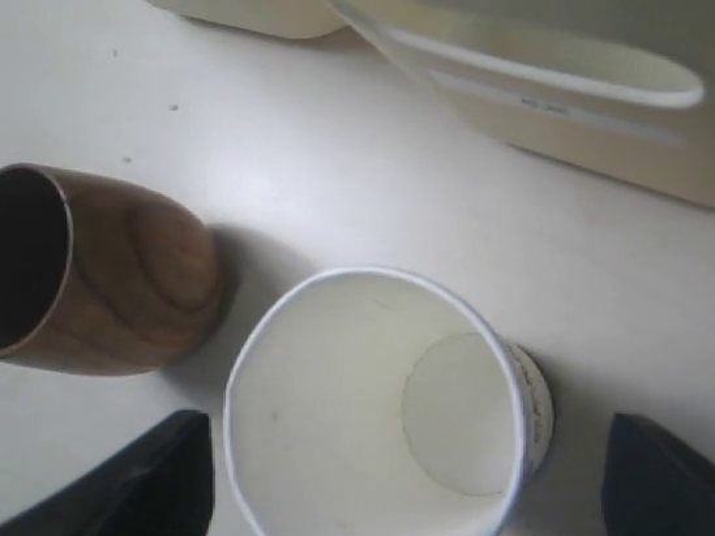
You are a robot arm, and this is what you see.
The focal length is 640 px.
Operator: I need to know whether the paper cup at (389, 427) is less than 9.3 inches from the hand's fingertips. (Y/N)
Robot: Y
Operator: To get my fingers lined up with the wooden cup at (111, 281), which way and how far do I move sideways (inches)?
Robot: Left 3.8 inches
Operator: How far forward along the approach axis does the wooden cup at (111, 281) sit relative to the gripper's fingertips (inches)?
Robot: About 3.8 inches
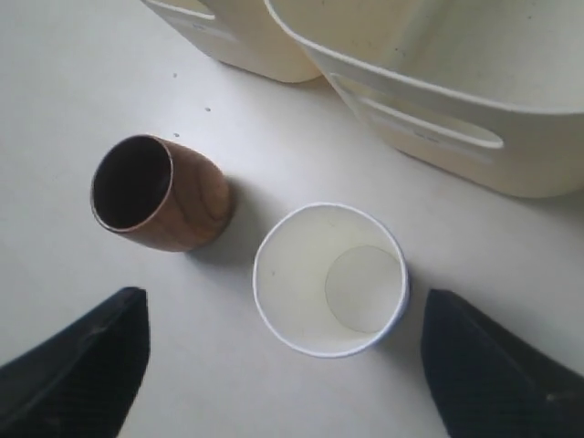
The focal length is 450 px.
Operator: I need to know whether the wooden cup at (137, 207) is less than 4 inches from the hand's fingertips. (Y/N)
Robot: N
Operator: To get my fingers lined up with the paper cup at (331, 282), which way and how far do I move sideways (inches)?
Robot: Right 1.2 inches
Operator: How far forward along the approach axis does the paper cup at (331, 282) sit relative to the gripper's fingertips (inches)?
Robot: About 6.2 inches
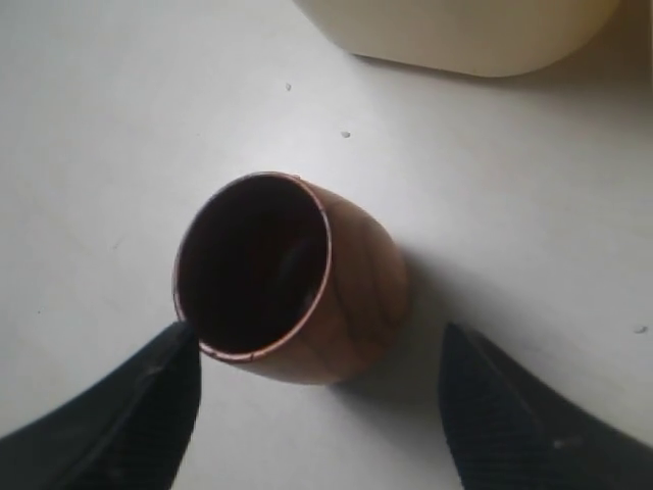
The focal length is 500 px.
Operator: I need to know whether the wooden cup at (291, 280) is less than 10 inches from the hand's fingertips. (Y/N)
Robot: Y
